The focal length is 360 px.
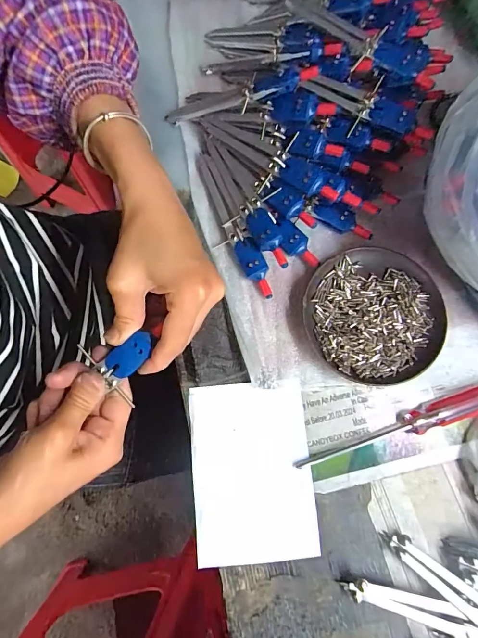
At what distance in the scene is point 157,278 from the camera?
237mm

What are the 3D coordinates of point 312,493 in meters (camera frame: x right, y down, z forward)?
(0.059, 0.140, 0.293)

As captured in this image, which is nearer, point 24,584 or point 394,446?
point 394,446

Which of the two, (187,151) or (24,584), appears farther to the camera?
(24,584)

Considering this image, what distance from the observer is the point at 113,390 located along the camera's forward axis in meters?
0.272

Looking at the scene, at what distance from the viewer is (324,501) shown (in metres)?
0.292

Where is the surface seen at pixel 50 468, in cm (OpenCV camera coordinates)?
(-11.9, 9.4, 22.9)

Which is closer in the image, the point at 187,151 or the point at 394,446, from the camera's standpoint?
the point at 394,446

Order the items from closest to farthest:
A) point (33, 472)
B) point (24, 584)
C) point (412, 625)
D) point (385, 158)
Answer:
point (33, 472)
point (412, 625)
point (385, 158)
point (24, 584)

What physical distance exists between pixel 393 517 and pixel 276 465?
98 mm

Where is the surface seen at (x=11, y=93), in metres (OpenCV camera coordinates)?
(-0.163, -0.162, 0.261)

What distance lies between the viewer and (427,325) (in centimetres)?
31.1

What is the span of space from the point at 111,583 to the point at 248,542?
58.7cm

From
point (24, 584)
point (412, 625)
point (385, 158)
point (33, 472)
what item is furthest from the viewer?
point (24, 584)

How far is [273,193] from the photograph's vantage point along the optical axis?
1.071 feet

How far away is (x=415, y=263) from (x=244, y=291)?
15.1cm

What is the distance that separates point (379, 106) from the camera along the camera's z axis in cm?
31.5

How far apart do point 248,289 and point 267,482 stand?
0.165 meters

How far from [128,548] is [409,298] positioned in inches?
32.54

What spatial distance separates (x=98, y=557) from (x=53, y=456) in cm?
76.7

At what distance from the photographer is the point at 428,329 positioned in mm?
310

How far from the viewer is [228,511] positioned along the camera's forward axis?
0.953ft

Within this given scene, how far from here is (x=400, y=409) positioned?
1.008ft
